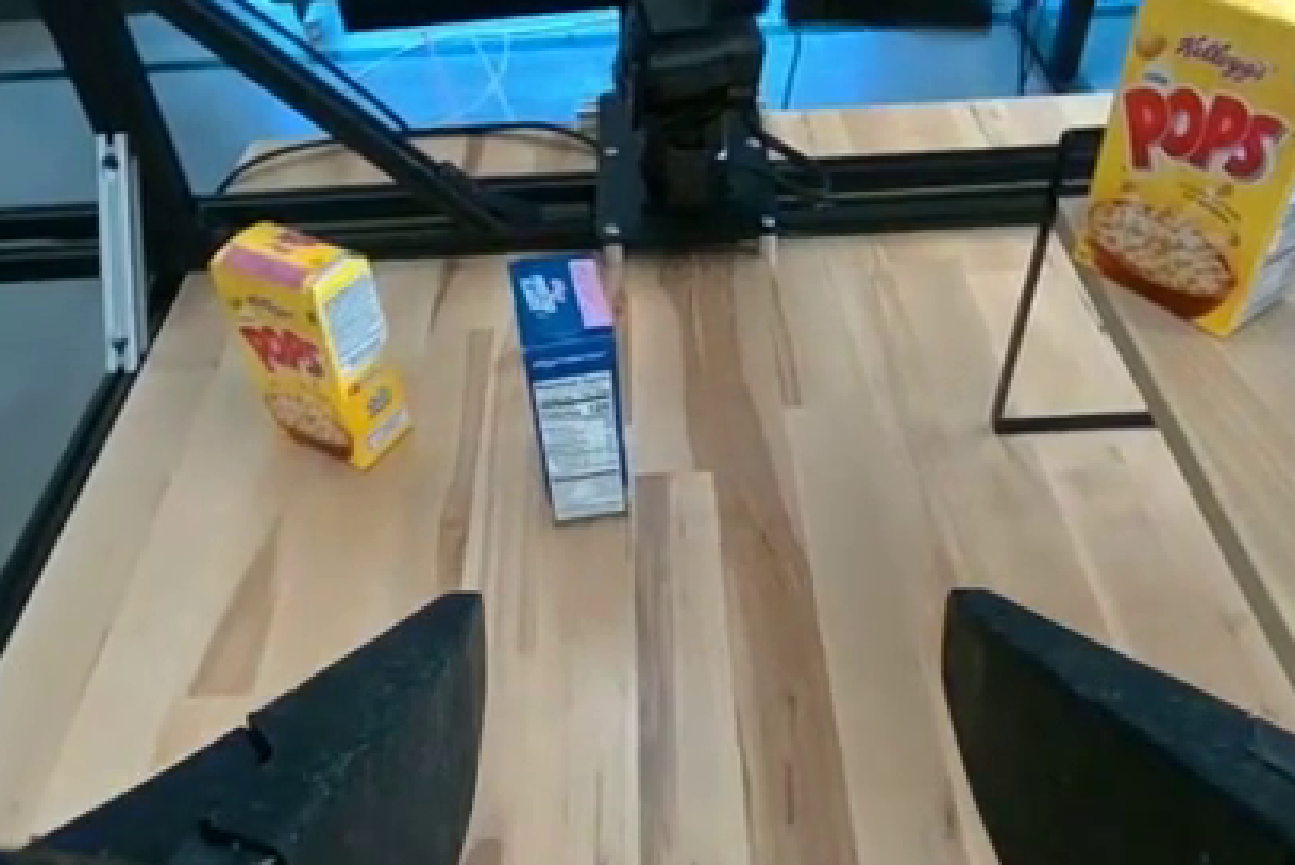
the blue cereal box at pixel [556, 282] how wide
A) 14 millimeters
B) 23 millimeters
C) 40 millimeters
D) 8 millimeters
C) 40 millimeters
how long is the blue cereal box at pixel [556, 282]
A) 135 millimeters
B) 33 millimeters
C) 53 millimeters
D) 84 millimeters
A) 135 millimeters
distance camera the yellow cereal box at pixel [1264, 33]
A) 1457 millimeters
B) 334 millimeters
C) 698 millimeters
B) 334 millimeters
